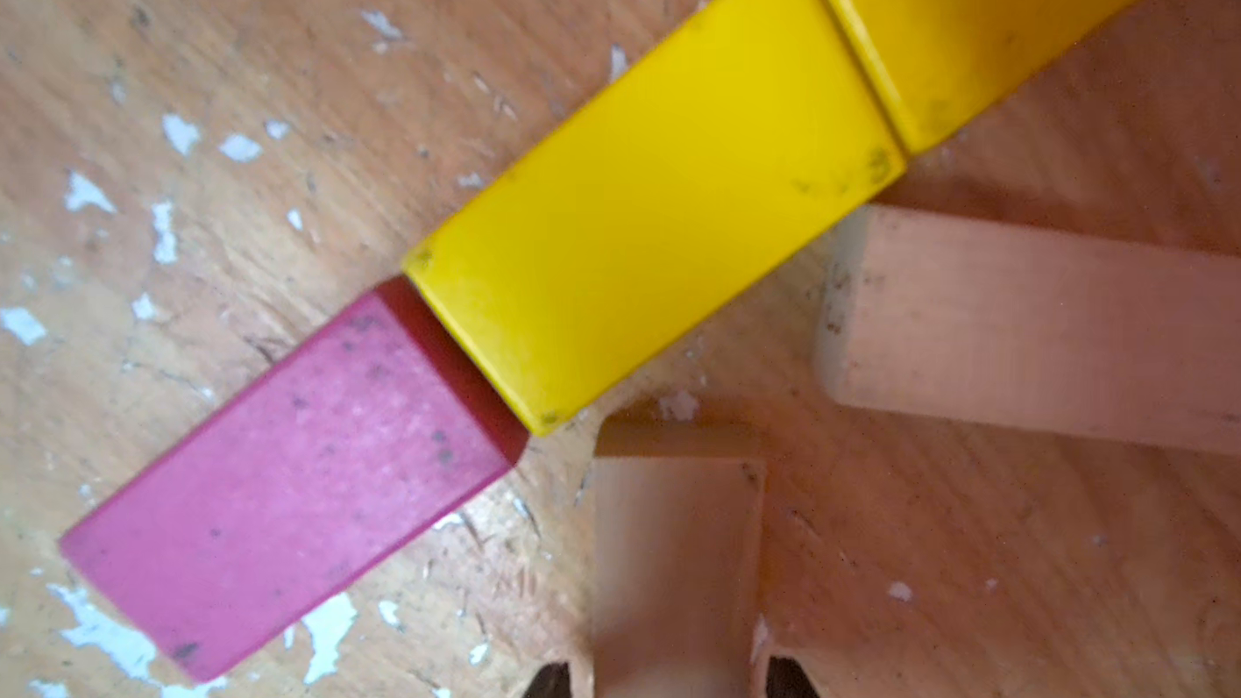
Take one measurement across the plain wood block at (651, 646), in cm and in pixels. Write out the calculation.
Real size ≈ 2.4 cm
Edge pixels: (589, 645), (753, 650)
Size in the image = √((753 − 589)² + (650 − 645)²) = 164 px
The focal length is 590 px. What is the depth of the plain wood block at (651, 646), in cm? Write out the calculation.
Distance = focal length × real size ÷ size in the image = 590 × 2.4 ÷ 164 = 8.6 cm
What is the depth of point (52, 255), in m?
0.087
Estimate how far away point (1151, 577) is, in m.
0.102
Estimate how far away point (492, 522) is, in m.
0.099
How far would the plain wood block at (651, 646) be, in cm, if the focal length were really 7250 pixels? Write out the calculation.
Distance = focal length × real size ÷ size in the image = 7250 × 2.4 ÷ 164 = 106.1 cm
